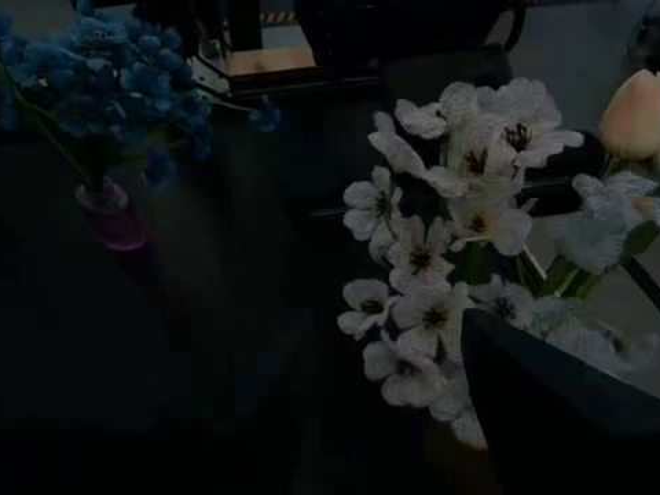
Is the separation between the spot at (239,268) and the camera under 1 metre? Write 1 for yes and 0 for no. 1
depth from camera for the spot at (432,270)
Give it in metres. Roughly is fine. I'd estimate 0.18 metres.
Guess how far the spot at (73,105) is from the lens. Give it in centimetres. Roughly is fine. Around 31 centimetres.
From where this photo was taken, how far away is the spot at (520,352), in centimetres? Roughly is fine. Close to 8 centimetres.
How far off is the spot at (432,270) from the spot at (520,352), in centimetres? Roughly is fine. That's roughly 10 centimetres.
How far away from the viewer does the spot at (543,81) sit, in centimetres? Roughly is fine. Looks like 242 centimetres.
